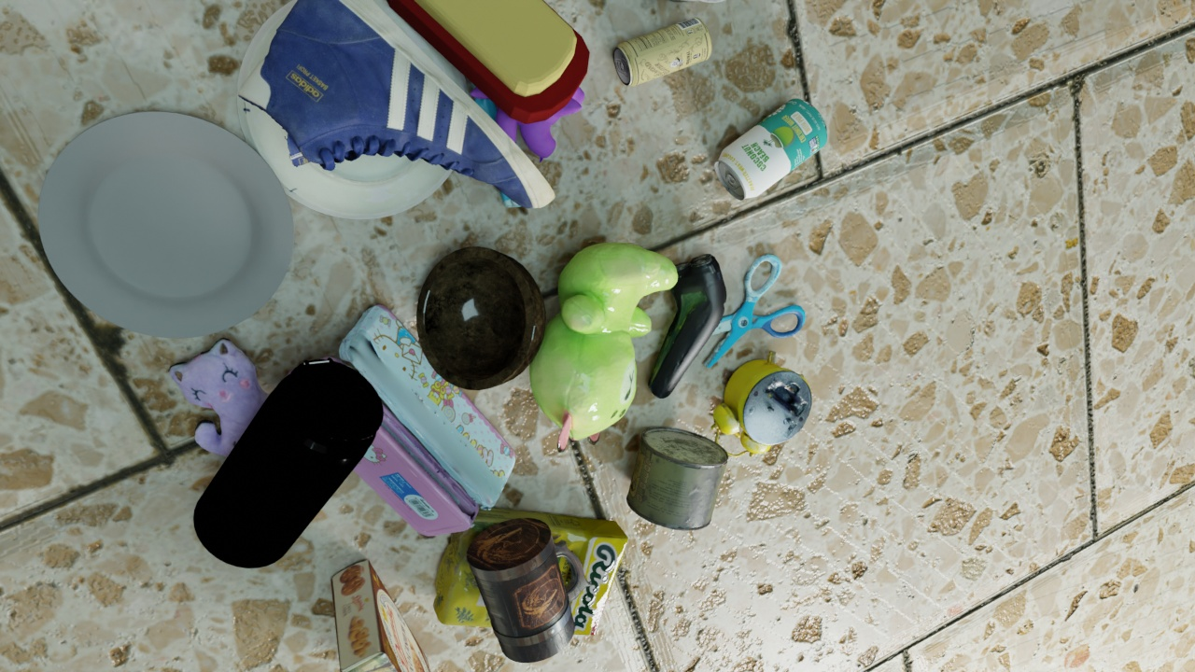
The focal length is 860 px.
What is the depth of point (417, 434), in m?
0.737
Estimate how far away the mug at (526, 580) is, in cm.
81.3
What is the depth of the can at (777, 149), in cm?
81.0
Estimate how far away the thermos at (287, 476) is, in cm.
68.4
